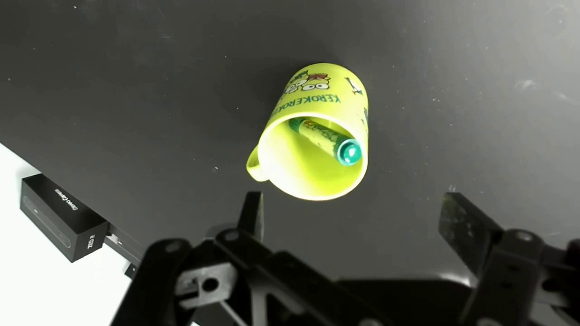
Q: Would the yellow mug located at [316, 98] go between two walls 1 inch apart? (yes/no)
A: no
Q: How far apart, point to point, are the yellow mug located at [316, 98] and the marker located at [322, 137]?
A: ~1.2 inches
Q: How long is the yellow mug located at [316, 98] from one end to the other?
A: Probably 4.9 inches.
